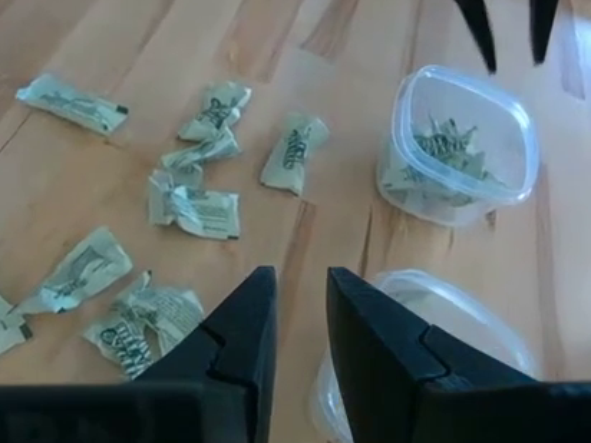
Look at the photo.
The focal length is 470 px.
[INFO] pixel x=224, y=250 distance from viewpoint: 10.1 in
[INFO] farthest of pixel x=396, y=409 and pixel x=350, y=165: pixel x=350, y=165
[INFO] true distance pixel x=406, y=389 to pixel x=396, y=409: 0.2 in
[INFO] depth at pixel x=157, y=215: 9.8 in
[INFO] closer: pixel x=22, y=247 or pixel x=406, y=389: pixel x=406, y=389
